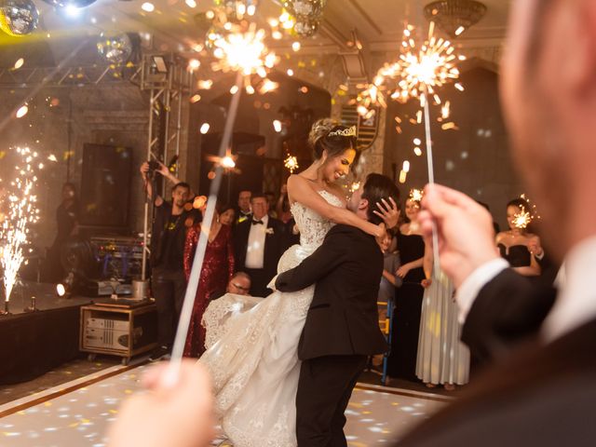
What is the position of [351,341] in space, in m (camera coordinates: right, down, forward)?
(0.23, 0.51, 2.84)

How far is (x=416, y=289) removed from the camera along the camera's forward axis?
543cm

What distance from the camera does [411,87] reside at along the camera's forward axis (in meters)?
7.82

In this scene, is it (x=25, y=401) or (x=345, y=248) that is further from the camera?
(x=25, y=401)

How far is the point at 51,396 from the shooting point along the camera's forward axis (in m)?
4.54

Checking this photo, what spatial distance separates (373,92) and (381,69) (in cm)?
30

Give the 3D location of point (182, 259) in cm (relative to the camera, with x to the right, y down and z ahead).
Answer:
(-105, 33, 605)

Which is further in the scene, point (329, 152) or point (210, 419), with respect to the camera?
point (329, 152)

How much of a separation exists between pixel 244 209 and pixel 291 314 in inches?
159

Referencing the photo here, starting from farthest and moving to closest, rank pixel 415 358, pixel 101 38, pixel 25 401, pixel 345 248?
pixel 101 38 > pixel 415 358 > pixel 25 401 > pixel 345 248

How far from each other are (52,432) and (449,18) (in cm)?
483

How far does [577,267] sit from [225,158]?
28.8 ft

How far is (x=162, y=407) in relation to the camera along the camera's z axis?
1.53 feet

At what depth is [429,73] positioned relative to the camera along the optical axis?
7055 millimetres

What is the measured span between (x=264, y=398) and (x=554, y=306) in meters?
3.06

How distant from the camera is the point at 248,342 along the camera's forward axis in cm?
336

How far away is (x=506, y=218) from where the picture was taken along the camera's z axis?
27.7 ft

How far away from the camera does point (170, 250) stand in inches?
238

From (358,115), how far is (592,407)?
788cm

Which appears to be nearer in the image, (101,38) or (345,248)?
(345,248)

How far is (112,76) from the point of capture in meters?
9.82

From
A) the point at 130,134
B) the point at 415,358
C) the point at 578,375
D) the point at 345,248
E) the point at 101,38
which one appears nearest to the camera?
the point at 578,375

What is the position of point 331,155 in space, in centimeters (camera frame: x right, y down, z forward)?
(16, -33, 322)
